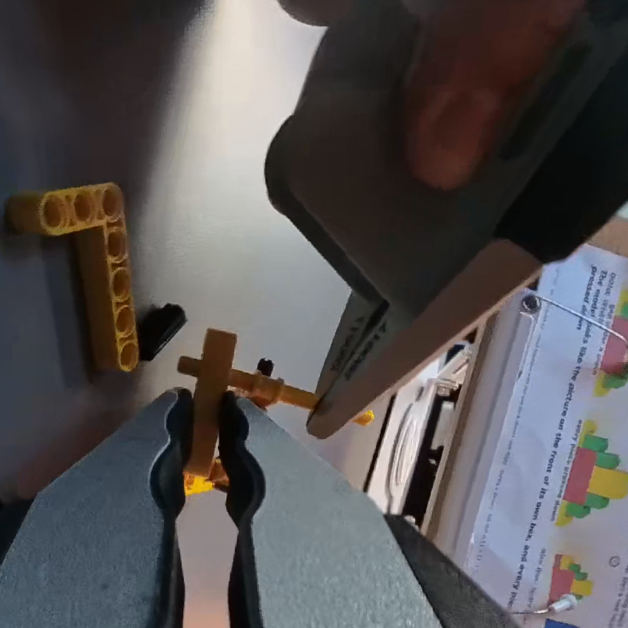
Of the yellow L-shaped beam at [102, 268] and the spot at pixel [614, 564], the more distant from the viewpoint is the spot at pixel [614, 564].
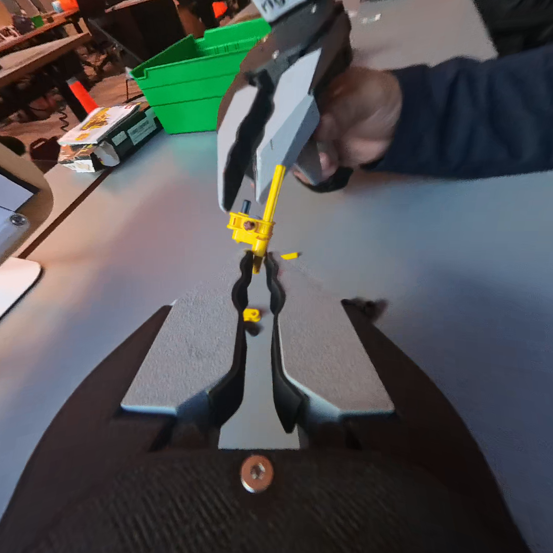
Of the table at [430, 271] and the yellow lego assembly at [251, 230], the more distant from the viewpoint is the table.
